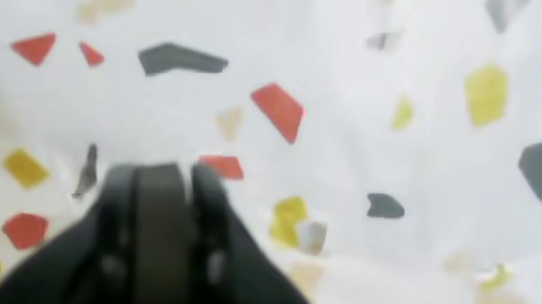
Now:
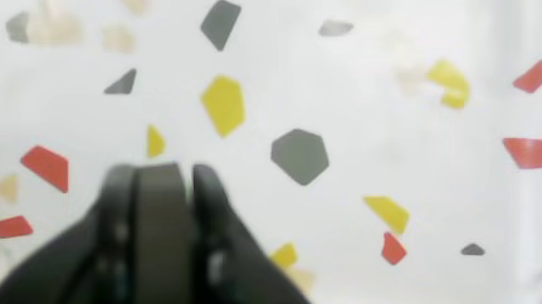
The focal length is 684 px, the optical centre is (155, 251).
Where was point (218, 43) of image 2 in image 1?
[499, 24]
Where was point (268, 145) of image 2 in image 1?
[520, 149]
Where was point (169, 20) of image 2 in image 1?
out of view
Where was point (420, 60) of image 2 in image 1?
out of view
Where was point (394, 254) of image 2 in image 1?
out of view
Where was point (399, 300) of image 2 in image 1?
out of view
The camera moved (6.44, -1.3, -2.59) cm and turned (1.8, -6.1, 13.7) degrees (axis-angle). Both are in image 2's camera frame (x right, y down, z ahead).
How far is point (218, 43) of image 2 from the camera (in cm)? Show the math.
In image 1: (499, 24)
Lens distortion: small
Without the rotation = (499, 24) rotated by (-1.8, 6.1, -13.7) degrees = (524, -52)
Shift in x = 524 − 218 = 306 px
Pixels from centre = 524 − 155 = 369 px
Depth = (focal length × move right − pixels from centre × move ahead) ÷ shift = (684 × 6.44 − 369 × (-2.59)) ÷ 306 = (4404.96 − (-955.71)) ÷ 306 = 5360.67 ÷ 306 = 17.5 cm
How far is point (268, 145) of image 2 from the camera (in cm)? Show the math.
In image 1: (520, 149)
Lens distortion: small
Without the rotation = (520, 149) rotated by (-1.8, 6.1, -13.7) degrees = (581, 68)
Shift in x = 581 − 268 = 313 px
Pixels from centre = 581 − 155 = 426 px
Depth = (focal length × move right − pixels from centre × move ahead) ÷ shift = (684 × 6.44 − 426 × (-2.59)) ÷ 313 = (4404.96 − (-1103.34)) ÷ 313 = 5508.3 ÷ 313 = 17.6 cm
